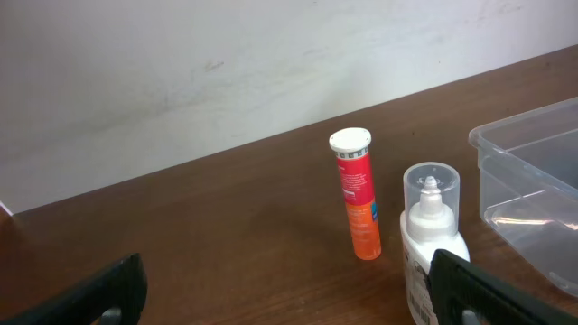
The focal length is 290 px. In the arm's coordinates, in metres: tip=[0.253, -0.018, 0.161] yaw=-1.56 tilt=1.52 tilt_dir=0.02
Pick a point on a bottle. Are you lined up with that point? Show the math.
Bottle: at (428, 219)
Going straight down, the gripper lands: below the image
Error right in the image ≈ 0.073 m
Error up in the image ≈ 0.072 m
Image right, in the arm's axes = (cos(yaw), sin(yaw)) = (cos(-1.56), sin(-1.56)) = (0.011, -1.000)
Image up, in the arm's axes = (-sin(yaw), cos(yaw)) = (1.000, 0.011)
Move = error right × image right + error up × image up = 0.073 × (0.011, -1.000) + 0.072 × (1.000, 0.011) = (0.073, -0.072) m
Goal = tip + move = (0.253, -0.018) + (0.073, -0.072) = (0.326, -0.090) m
Distance to move = √(0.073² + (-0.072)²) = 0.103 m
Lined up (within 0.02 m)? 0.103 ≥ 0.02, so no
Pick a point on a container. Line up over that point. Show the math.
Container: at (349, 140)
Going straight down, the gripper lands: below the image
Error right in the image ≈ 0.042 m
Error up in the image ≈ 0.153 m
Image right, in the arm's axes = (cos(yaw), sin(yaw)) = (cos(-1.56), sin(-1.56)) = (0.011, -1.000)
Image up, in the arm's axes = (-sin(yaw), cos(yaw)) = (1.000, 0.011)
Move = error right × image right + error up × image up = 0.042 × (0.011, -1.000) + 0.153 × (1.000, 0.011) = (0.153, -0.040) m
Goal = tip + move = (0.253, -0.018) + (0.153, -0.040) = (0.406, -0.058) m
Distance to move = √(0.153² + (-0.040)²) = 0.158 m
Lined up to begin with (within 0.02 m)? 0.158 ≥ 0.02, so no
